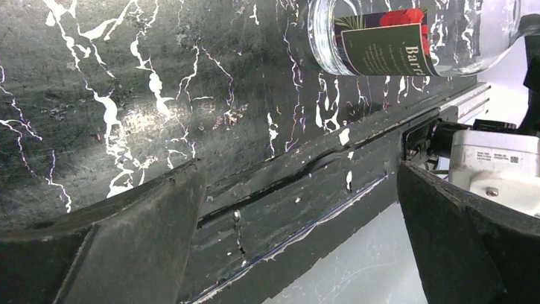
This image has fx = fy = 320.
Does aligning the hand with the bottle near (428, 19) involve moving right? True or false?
true
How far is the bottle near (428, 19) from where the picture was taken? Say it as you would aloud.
twenty-three centimetres
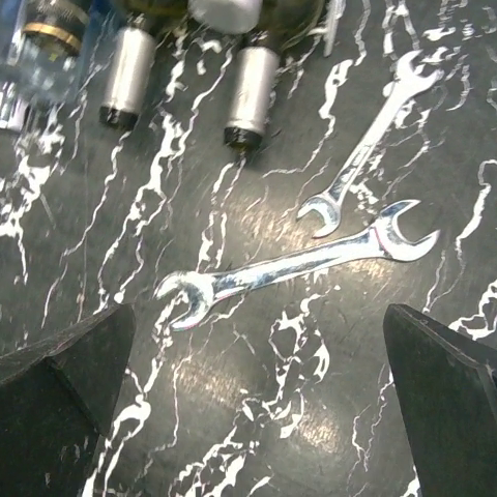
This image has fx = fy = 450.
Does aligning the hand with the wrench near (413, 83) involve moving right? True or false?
true
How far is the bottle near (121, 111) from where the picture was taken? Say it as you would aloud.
thirty-two centimetres
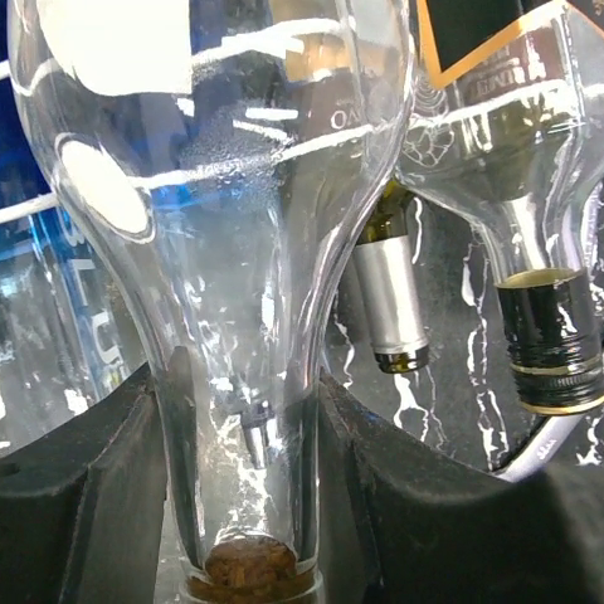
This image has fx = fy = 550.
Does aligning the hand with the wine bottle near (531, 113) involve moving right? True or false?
true
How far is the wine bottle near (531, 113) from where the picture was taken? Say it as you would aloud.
fifteen centimetres
